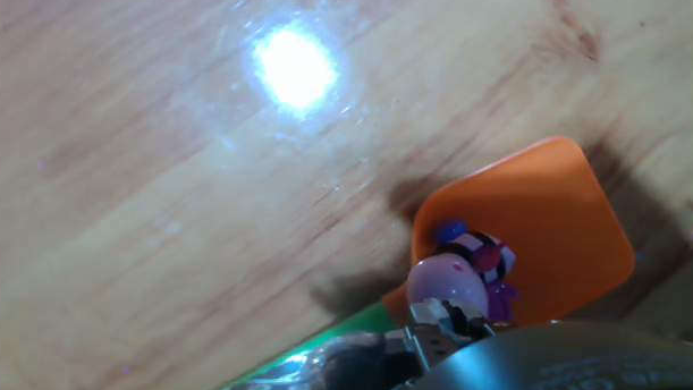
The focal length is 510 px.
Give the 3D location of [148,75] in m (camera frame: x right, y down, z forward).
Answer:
(-0.118, -0.071, 0.310)

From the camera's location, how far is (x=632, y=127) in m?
0.316

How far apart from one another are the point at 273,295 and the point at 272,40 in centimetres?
15.8

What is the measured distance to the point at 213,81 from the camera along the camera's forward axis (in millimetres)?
311

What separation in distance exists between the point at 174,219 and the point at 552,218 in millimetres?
226

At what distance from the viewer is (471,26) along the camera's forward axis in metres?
0.308

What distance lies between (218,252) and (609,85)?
262mm

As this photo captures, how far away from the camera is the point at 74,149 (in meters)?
0.315

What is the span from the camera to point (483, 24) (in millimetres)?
308

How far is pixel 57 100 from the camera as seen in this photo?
1.020 feet

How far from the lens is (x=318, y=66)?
310mm

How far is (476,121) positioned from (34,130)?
26.8 cm

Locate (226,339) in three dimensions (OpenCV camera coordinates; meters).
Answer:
(-0.077, 0.093, 0.332)

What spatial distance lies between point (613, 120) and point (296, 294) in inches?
8.85

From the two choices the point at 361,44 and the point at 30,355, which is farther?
the point at 30,355

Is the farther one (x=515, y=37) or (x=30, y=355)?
(x=30, y=355)

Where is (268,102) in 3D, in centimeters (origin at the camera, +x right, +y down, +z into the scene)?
(-4.7, -5.6, 31.3)

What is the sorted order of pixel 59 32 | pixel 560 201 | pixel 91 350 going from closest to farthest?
pixel 560 201, pixel 59 32, pixel 91 350

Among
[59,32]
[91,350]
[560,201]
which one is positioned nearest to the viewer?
[560,201]

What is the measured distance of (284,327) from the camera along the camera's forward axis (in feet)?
1.087

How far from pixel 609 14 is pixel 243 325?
296 millimetres

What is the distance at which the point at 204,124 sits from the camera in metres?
0.314
